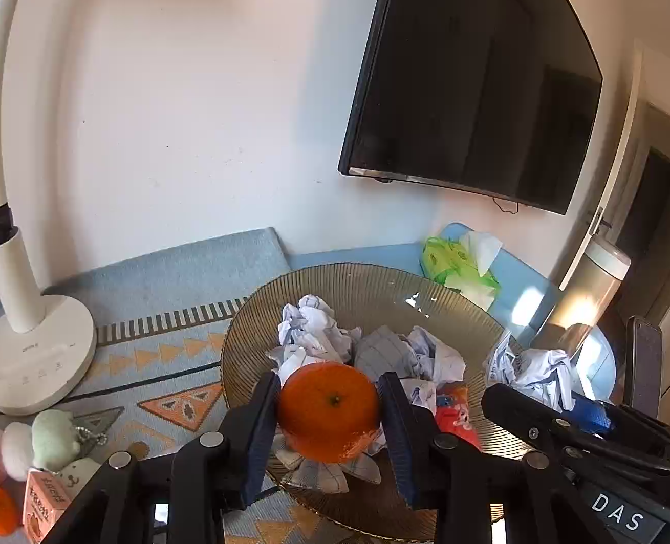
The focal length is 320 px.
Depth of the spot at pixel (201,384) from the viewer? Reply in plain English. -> Along the camera's viewing axis, the spot at pixel (201,384) is 9.6 inches out.
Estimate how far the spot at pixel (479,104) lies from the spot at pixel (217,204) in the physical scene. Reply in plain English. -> Between the spot at pixel (217,204) and the spot at pixel (479,104), the distance is 15.1 inches.
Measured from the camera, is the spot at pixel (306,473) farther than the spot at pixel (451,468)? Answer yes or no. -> yes
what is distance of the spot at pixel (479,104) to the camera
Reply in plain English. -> In this image, the depth of the spot at pixel (479,104) is roughly 14.5 inches.
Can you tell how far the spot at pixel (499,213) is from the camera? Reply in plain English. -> The depth at the spot at pixel (499,213) is 30.2 inches.
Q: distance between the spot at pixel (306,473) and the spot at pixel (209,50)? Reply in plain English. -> The distance from the spot at pixel (306,473) to the spot at pixel (209,50) is 15.2 inches.
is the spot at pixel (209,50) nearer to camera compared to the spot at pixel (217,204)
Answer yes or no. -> yes
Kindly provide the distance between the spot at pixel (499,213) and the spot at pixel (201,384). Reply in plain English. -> Measured point to point, the spot at pixel (499,213) and the spot at pixel (201,384) are 32.0 inches apart.
